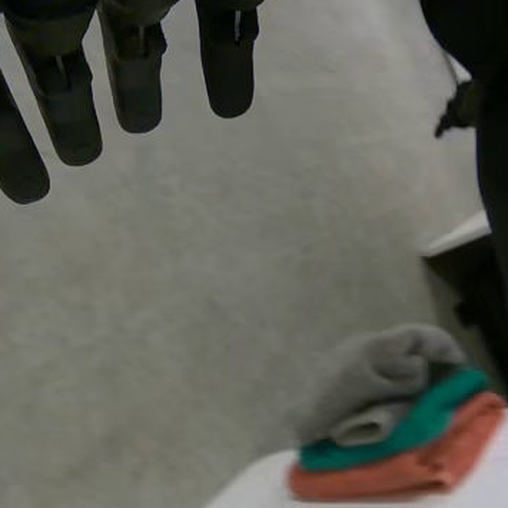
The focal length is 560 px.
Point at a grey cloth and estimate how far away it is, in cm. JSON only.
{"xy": [374, 375], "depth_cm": 59.1}
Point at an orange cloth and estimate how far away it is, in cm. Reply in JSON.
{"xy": [440, 464], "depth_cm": 58.4}
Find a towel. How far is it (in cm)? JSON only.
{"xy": [431, 414], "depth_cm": 58.6}
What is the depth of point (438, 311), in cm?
170.0
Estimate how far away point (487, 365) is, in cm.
179.9
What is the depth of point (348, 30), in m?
1.752
